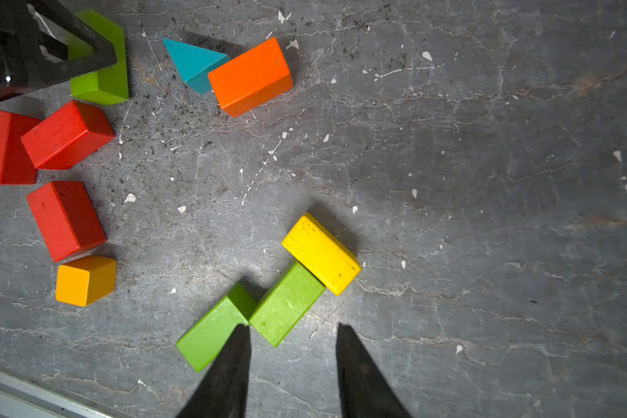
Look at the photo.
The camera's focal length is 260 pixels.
**What offset, measured in the gripper's frame, separates the fingertips from the red block near (77, 131)?**
0.184 m left, then 0.034 m up, then 0.146 m forward.

**What's the vertical misalignment between the gripper heading and the orange block near (252, 78), seen in the wrist cam?**
0.071 m up.

**How far does the hand need to go straight ahead to be even with the green block near (295, 291)?**
Approx. 0.082 m.

**Tell me the along-axis distance from the gripper's tips to the orange block near (252, 78).**
Approx. 0.147 m.

**Give me the fingertip distance to the yellow block near (323, 254).**
Approx. 0.103 m.

**Is the orange block near (252, 78) located on the left relative to the gripper in this image? Write 1 for yes and 0 for no.**
1

**gripper axis vs the green block near (295, 291): inside 0.05 m? Write 1 for yes and 0 for no.**
0

